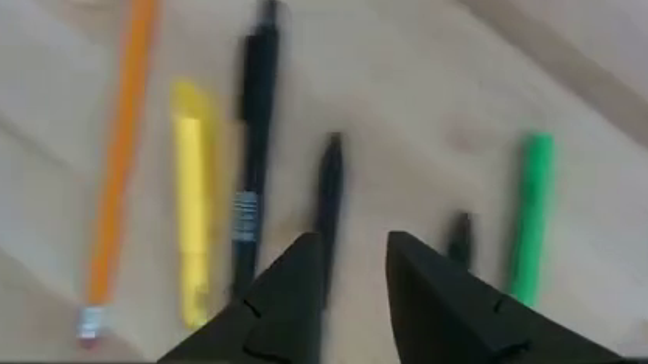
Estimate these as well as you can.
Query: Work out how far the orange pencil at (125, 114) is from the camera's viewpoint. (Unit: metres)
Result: 0.18 metres
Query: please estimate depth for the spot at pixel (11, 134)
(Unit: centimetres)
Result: 19 centimetres
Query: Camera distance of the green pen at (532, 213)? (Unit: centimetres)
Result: 17 centimetres
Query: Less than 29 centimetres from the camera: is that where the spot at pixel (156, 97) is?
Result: yes
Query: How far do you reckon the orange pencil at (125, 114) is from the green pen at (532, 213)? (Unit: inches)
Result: 6 inches
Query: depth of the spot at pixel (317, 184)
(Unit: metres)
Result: 0.18 metres
